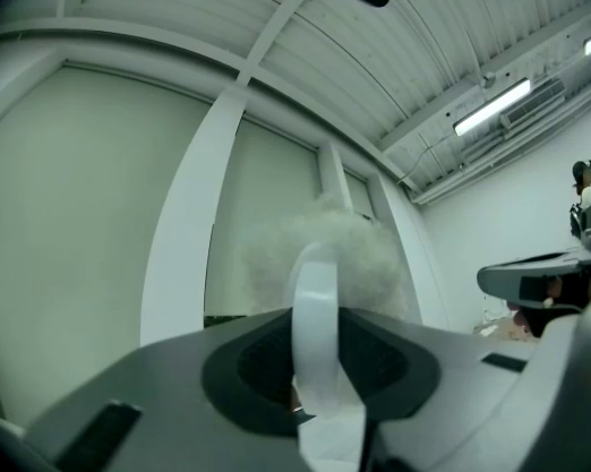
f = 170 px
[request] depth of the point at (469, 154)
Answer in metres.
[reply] 1.669 metres
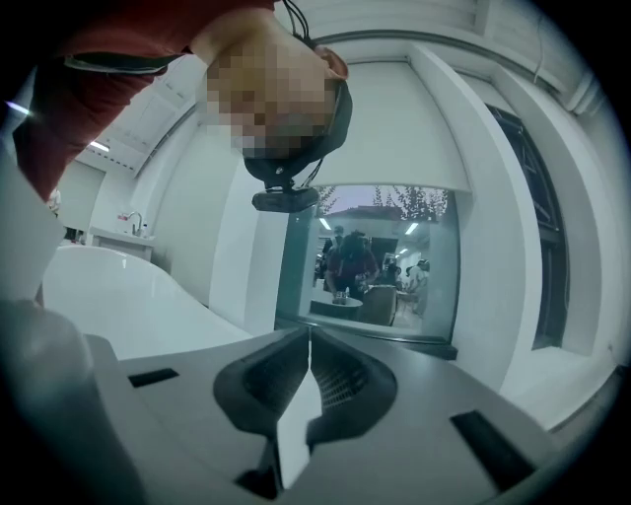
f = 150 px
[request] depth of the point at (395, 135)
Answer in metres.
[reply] 0.521 metres
